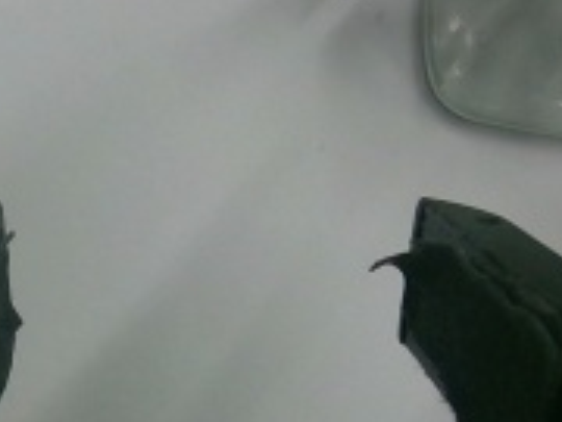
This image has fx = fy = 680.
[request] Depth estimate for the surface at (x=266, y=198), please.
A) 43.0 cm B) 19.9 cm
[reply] B
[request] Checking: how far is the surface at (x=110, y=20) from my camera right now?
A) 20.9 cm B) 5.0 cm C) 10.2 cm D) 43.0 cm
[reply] A
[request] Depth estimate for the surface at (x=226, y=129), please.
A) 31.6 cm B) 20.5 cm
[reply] B
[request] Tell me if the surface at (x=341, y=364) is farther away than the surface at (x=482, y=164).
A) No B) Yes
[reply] A
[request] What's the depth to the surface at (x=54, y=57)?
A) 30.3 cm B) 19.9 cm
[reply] B
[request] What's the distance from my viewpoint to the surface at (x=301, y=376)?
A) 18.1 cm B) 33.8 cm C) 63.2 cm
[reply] A
